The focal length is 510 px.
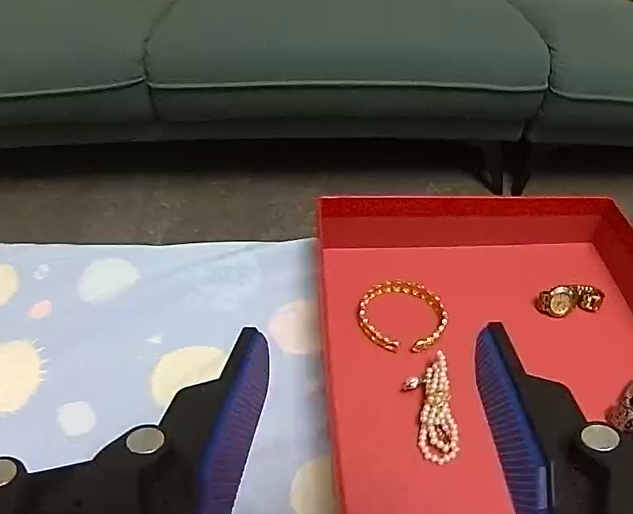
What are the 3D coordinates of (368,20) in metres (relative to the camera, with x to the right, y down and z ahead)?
(0.082, -0.400, 0.809)

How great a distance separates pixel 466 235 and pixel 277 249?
0.14 metres

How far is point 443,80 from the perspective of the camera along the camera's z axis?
795 millimetres

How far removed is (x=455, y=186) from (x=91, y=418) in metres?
0.95

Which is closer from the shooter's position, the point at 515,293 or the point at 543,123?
the point at 515,293

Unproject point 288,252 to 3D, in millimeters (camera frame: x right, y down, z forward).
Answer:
(-21, -3, 384)

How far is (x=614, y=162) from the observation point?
3.856 feet

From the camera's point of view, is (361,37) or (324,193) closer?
(361,37)

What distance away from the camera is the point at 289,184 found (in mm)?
1085

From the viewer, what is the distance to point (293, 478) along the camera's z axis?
0.26 metres

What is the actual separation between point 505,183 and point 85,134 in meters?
0.88

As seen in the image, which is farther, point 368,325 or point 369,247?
point 369,247

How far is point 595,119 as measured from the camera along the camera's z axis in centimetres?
84.3

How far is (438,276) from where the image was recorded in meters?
0.37

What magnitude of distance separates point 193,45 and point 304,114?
221 millimetres

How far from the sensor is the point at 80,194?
1059 millimetres

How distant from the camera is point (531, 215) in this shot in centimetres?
37.2

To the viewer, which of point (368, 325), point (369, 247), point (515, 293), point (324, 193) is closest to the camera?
point (368, 325)

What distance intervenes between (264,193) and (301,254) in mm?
699

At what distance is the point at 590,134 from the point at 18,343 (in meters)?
0.98

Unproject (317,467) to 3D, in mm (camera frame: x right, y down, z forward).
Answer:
(-2, 115, 265)

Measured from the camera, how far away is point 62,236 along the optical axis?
96.3 cm

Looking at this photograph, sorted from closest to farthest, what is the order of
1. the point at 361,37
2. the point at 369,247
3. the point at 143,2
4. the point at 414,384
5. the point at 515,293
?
1. the point at 414,384
2. the point at 515,293
3. the point at 369,247
4. the point at 361,37
5. the point at 143,2
